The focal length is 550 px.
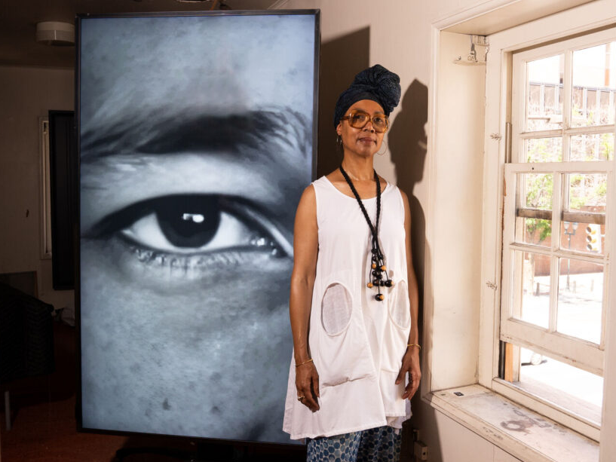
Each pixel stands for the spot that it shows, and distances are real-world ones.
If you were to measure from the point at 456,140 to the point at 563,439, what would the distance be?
1.04 m

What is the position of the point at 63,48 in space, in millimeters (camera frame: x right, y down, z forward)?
(-2096, -1567, 4694)

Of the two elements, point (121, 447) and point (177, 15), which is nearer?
point (177, 15)

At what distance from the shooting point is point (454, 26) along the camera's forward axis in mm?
1840

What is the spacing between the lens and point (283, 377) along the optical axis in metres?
2.21

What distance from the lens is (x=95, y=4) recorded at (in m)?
3.62

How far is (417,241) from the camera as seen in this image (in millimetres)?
2061

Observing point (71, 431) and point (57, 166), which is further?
point (57, 166)

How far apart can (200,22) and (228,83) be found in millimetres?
266

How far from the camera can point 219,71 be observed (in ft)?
7.01

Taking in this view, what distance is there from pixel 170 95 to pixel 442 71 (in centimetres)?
105

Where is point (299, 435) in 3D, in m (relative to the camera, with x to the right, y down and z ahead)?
(-0.03, 0.66, 1.79)

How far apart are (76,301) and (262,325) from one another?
79cm

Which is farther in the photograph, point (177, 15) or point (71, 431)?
point (71, 431)

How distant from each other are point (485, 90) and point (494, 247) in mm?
582

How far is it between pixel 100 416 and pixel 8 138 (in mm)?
4395

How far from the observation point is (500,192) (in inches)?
77.7

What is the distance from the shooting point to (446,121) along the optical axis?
1.95 meters

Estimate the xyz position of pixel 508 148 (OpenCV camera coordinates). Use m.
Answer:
(0.72, -0.30, 1.95)

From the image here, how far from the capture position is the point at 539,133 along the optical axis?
182 centimetres

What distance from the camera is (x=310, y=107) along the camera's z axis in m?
2.11

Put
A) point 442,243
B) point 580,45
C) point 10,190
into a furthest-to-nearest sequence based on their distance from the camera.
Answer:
point 10,190 → point 442,243 → point 580,45

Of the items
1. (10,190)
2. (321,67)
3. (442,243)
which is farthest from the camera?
(10,190)
